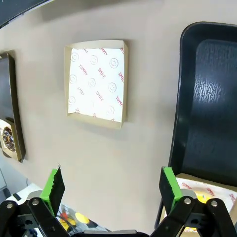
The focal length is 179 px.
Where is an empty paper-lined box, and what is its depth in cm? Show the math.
Location: (98, 84)
Edges: (96, 40), (96, 124)
Apparent span = 124 - 40 = 84 px
True span ≈ 15.6 cm
Distance from the camera = focal length * true span / apparent span = 179 * 15.6 / 84 = 33.2 cm
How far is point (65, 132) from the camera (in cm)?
42.3
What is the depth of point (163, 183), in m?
0.120
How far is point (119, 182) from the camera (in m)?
0.368
